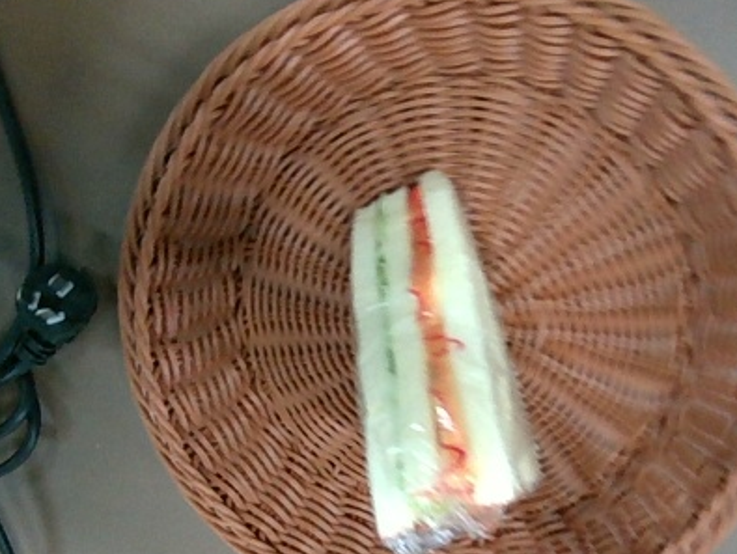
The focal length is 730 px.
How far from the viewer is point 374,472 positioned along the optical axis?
0.829ft

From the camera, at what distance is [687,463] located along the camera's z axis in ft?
1.00

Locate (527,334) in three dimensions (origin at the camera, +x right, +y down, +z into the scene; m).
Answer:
(0.074, 0.027, 0.330)

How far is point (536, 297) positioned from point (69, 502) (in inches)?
11.41

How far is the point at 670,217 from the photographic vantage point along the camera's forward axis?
1.033ft

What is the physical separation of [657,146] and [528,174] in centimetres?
5.6

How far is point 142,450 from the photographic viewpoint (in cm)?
40.4

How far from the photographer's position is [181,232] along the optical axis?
0.33 m

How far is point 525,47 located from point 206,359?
0.663 feet

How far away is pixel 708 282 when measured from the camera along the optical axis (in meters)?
0.31

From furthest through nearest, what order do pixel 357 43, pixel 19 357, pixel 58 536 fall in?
pixel 58 536 > pixel 19 357 > pixel 357 43

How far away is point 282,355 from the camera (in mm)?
364

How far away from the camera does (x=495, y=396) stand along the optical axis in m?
0.26

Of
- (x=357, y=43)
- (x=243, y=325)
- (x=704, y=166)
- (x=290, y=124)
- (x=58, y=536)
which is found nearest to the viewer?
(x=704, y=166)

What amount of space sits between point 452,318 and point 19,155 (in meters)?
0.24

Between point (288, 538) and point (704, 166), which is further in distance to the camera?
point (288, 538)

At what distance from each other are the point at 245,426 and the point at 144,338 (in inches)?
2.65

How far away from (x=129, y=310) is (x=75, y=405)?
4.32 inches

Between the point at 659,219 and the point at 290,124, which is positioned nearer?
the point at 659,219

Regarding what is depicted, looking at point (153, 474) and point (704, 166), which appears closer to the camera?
point (704, 166)

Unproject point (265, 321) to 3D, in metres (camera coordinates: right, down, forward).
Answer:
(-0.050, 0.023, 0.361)

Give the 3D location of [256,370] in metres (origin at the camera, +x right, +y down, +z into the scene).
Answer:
(-0.056, 0.047, 0.368)

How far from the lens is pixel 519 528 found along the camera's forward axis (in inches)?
13.73
